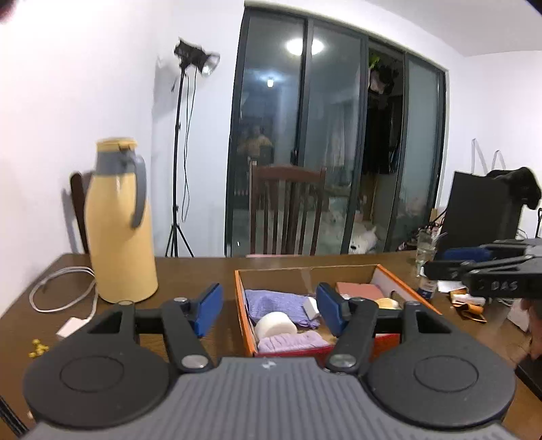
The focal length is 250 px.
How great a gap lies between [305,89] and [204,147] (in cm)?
96.6

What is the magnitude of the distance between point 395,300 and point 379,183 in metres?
2.53

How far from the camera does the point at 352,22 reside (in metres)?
1.66

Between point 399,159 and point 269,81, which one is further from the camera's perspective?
point 399,159

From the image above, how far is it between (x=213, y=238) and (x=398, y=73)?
255.8cm

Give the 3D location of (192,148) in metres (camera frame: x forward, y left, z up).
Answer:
(1.758, 0.571, 0.574)

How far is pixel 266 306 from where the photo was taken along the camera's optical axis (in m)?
0.43

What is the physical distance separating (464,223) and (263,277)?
24.21 inches

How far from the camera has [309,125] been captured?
204.7cm

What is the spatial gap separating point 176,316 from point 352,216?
2.40 m

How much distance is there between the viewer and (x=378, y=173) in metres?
2.60

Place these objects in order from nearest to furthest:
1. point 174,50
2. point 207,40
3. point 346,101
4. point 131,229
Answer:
point 131,229
point 174,50
point 207,40
point 346,101

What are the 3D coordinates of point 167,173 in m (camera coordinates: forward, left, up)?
(1.756, 0.759, 0.393)

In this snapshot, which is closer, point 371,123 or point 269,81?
point 269,81

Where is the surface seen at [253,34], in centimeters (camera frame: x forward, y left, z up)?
(167.4, 13.5, 159.9)

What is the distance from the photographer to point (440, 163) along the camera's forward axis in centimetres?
232.4

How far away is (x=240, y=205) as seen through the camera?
83.38 inches

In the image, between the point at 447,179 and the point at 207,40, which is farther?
the point at 447,179

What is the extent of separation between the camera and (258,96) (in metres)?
1.88

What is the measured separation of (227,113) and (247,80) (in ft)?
1.21

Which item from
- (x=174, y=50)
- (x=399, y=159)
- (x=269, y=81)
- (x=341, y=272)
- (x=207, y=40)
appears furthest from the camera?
(x=399, y=159)

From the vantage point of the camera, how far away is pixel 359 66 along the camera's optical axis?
6.323 feet

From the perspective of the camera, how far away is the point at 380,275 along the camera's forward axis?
524 millimetres
